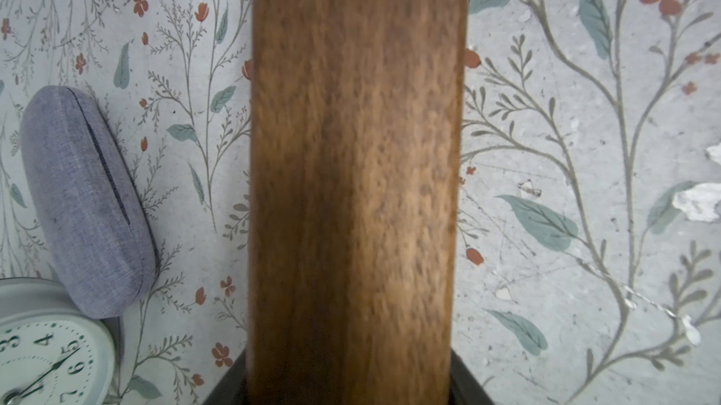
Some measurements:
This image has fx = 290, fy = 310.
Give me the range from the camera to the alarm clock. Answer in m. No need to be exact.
Approximately 0.17 m.
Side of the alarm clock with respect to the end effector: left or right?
Left.
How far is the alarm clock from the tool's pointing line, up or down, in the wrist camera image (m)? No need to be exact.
Down 0.07 m.
